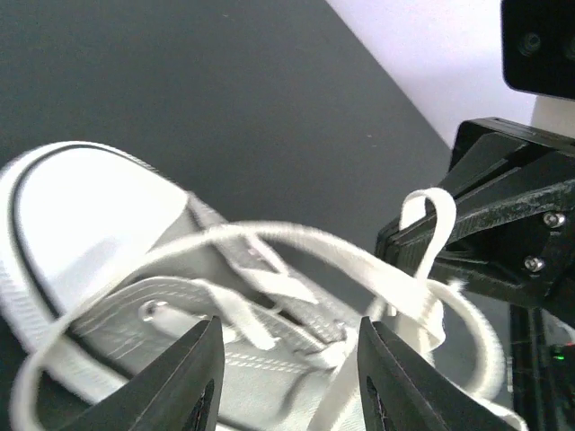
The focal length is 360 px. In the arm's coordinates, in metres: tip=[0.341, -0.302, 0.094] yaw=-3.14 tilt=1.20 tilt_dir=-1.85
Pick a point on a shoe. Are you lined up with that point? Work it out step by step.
Shoe: at (117, 259)
Going straight down, the gripper lands at: (171, 396)
Gap right in the image ≈ -0.043 m
Gap up in the image ≈ 0.035 m
Image right, in the arm's axes = (cos(yaw), sin(yaw)) = (cos(-3.14), sin(-3.14)) = (-1.000, -0.002)
Image up, in the arm's axes = (-sin(yaw), cos(yaw)) = (0.002, -1.000)
Move = gap right × image right + gap up × image up = -0.043 × (-1.000, -0.002) + 0.035 × (0.002, -1.000) = (0.043, -0.035) m
Goal = tip + move = (0.341, -0.302) + (0.043, -0.035) = (0.384, -0.337) m
Length of the move = √(0.043² + (-0.035)²) = 0.055 m
Lined up (within 0.02 m)? 0.055 ≥ 0.02, so no
